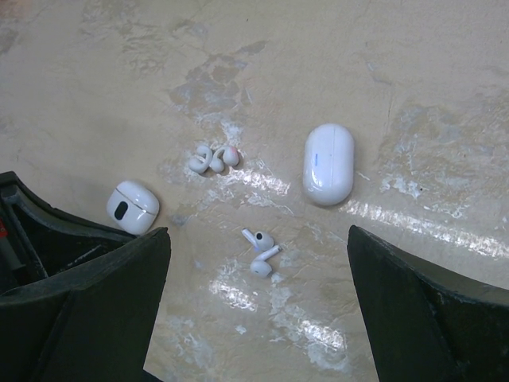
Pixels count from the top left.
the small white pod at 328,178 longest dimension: 7cm.
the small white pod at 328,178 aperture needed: 4cm.
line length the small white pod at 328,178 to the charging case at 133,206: 18cm.
